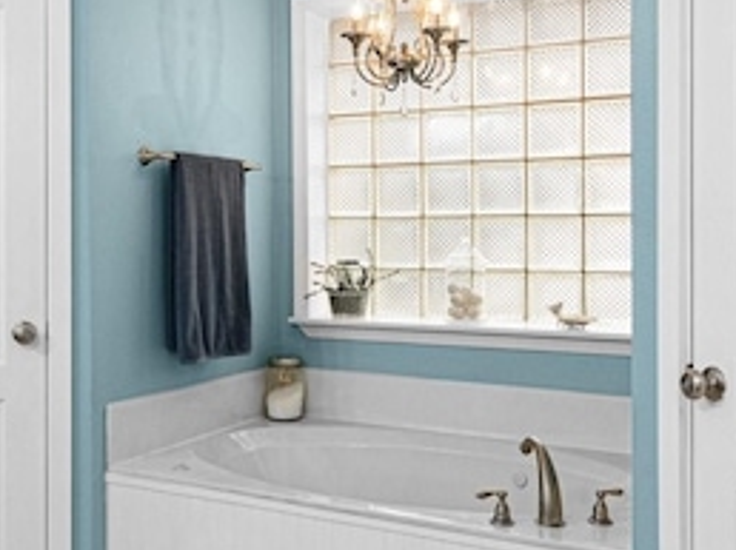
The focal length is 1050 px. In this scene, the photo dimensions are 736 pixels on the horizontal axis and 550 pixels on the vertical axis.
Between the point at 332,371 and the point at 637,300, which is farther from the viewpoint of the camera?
the point at 332,371

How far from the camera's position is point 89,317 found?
9.98 feet

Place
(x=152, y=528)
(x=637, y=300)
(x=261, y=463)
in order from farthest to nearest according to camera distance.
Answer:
1. (x=261, y=463)
2. (x=152, y=528)
3. (x=637, y=300)

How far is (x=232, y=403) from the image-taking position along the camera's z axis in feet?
12.3

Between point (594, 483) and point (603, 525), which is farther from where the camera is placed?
point (594, 483)

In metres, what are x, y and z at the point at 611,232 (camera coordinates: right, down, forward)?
(0.83, -0.15, 3.74)

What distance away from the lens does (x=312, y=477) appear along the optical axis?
3692 millimetres

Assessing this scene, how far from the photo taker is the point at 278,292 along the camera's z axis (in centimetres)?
408

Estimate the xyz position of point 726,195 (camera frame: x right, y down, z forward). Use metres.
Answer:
(0.66, -0.15, 2.02)

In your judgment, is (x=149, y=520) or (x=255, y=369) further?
(x=255, y=369)

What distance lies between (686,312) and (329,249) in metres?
2.23

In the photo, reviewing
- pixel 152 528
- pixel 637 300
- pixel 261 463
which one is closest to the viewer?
pixel 637 300

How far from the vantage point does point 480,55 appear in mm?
3956

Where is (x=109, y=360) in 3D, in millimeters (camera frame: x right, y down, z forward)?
(-786, 259, 3147)

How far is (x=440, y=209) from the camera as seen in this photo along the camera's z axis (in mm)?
4034

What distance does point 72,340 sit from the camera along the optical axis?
3.01 m

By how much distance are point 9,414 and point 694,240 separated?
1.91 m

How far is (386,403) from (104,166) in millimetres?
1397

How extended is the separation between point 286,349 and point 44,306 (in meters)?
1.27

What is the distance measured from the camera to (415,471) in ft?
11.9

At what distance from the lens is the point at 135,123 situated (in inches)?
128

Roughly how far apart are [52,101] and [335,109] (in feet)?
4.84

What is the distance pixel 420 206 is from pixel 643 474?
1948 millimetres
